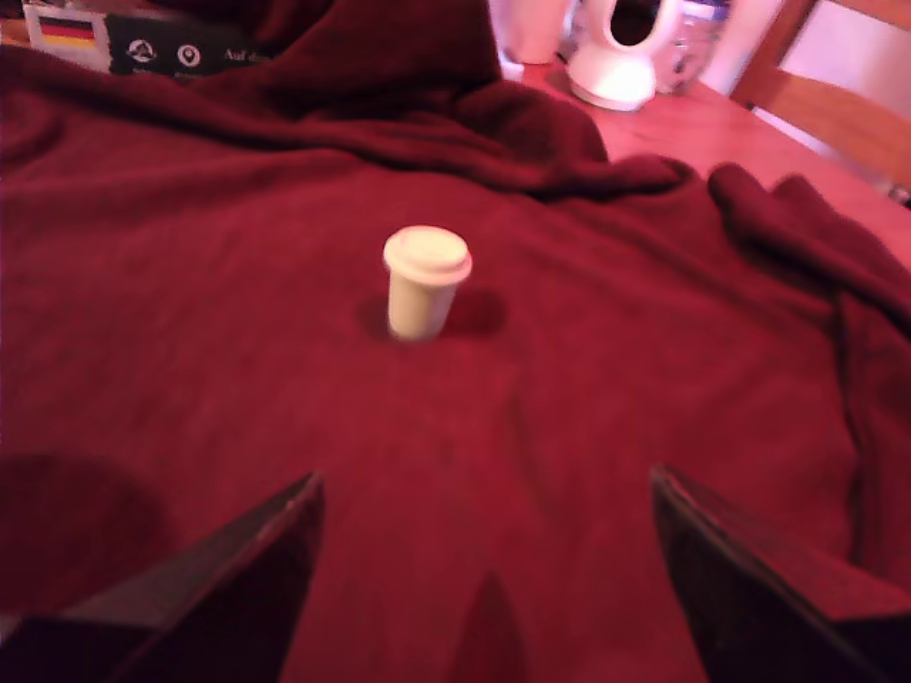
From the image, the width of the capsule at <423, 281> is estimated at 0.029 meters.
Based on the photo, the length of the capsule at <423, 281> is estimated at 0.047 meters.
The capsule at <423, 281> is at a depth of 0.250 meters.
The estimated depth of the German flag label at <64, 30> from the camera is 0.362 meters.
